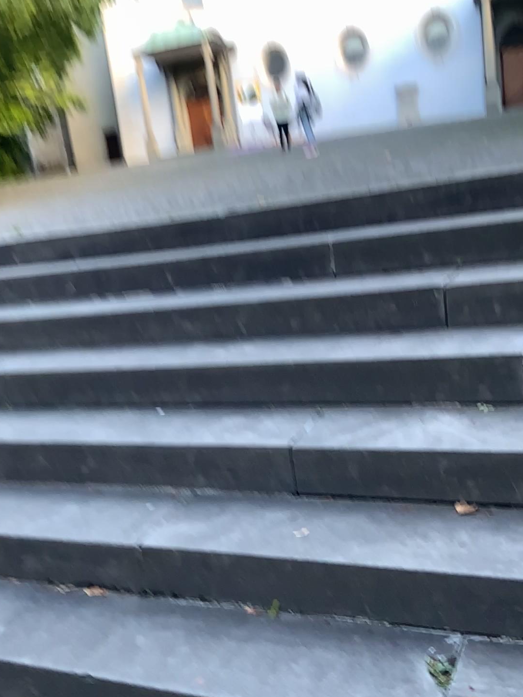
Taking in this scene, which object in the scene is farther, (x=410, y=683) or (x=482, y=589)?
(x=482, y=589)

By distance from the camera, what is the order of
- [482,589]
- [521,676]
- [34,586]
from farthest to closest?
[34,586]
[482,589]
[521,676]

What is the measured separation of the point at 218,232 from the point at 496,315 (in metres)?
1.37

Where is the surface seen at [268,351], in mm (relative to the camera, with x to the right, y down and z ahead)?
(25, 10, 2553)

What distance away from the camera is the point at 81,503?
2237mm

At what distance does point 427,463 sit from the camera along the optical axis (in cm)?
197

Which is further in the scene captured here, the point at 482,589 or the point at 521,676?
the point at 482,589

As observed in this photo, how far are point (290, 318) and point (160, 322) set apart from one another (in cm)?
53

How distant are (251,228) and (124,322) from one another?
2.31 feet

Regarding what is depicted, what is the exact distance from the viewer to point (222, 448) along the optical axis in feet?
7.27

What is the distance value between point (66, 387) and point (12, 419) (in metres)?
0.22

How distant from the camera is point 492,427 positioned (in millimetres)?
1960

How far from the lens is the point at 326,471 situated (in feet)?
6.82

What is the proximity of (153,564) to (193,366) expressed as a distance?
803mm

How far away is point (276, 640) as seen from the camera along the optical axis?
1704mm

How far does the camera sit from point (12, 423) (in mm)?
2593

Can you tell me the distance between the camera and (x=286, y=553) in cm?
182

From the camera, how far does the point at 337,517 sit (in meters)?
1.93

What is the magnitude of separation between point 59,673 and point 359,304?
149 cm

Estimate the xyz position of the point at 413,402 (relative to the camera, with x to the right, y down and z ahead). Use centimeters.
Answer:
(43, 15, 221)

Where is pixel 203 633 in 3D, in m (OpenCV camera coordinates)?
(-0.13, 0.66, 1.76)

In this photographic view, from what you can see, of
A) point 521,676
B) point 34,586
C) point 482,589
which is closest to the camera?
point 521,676
